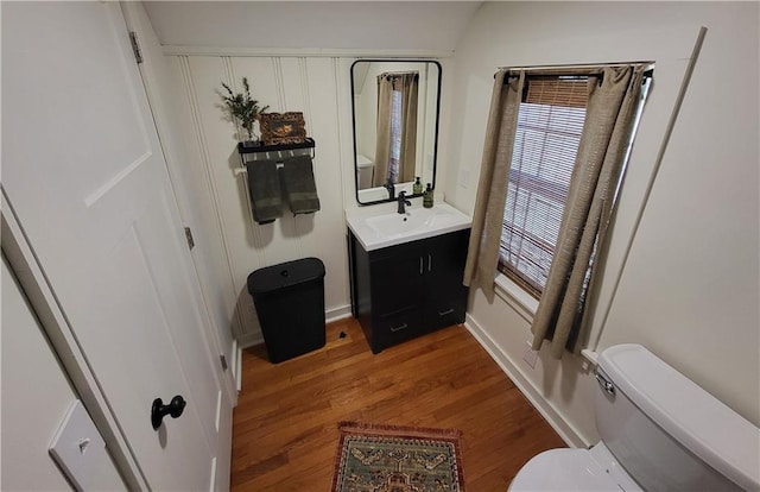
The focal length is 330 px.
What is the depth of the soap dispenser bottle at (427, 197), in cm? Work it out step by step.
Edge pixels: (428, 183), (428, 208)
True size: about 17.7 cm
Size in the image = 208 - 183 = 25 px
Depth = focal length * true size / size in the image = 330 * 17.7 / 25 = 233.6 cm
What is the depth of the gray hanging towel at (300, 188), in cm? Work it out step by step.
Edge pixels: (295, 156), (305, 214)
True size: about 33.3 cm
Size in the image = sqrt((305 - 295)^2 + (214 - 156)^2) = 59 px
Depth = focal length * true size / size in the image = 330 * 33.3 / 59 = 186.3 cm
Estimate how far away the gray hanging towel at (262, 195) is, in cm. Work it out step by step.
Edge pixels: (260, 159), (269, 223)
True size: about 34.8 cm
Size in the image = sqrt((269 - 260)^2 + (223 - 159)^2) = 65 px
Depth = focal length * true size / size in the image = 330 * 34.8 / 65 = 176.7 cm
